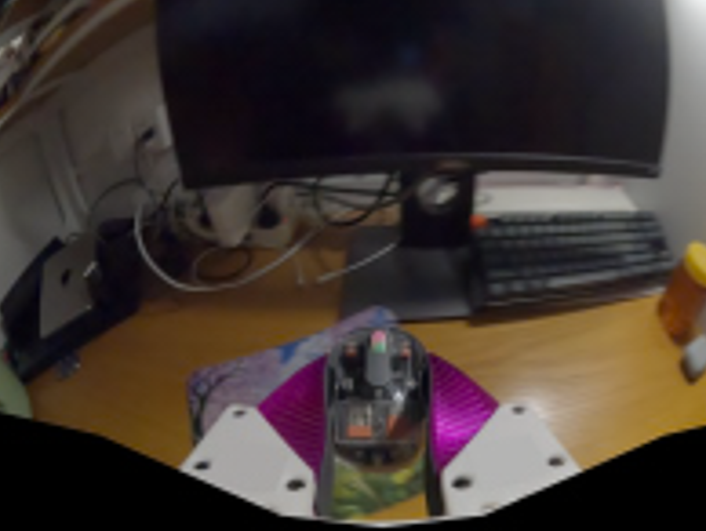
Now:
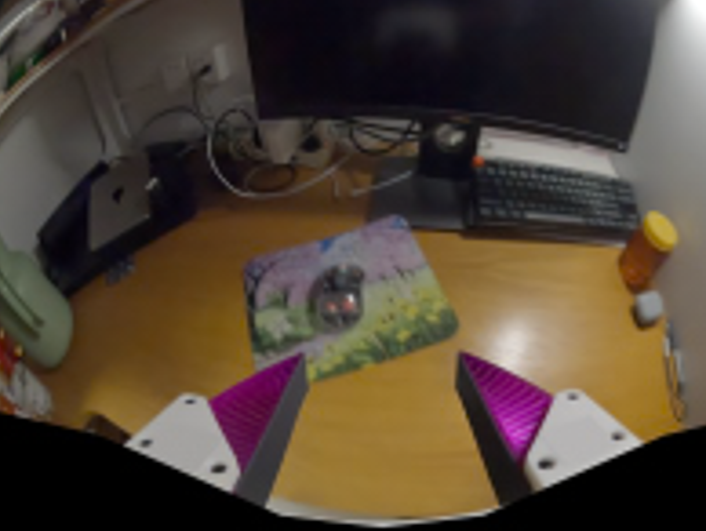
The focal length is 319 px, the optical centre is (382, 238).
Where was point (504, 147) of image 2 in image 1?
[506, 198]
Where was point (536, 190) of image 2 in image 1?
[556, 247]
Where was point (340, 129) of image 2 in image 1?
[302, 198]
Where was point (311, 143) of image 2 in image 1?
[268, 218]
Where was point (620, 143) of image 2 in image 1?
[651, 167]
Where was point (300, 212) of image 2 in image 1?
[255, 308]
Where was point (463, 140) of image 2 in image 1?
[455, 195]
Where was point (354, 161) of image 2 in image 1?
[322, 237]
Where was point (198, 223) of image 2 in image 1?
[142, 319]
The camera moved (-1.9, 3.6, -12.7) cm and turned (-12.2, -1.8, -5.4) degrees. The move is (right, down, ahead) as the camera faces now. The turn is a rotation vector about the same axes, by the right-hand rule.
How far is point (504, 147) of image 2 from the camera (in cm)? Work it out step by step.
Match in image 1: (506, 198)
Lens distortion: too large to triangulate
Depth by eye ~ 58.2 cm
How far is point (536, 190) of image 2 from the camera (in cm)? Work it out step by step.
Match in image 1: (556, 247)
Lens distortion: too large to triangulate
Depth by eye ~ 48.5 cm
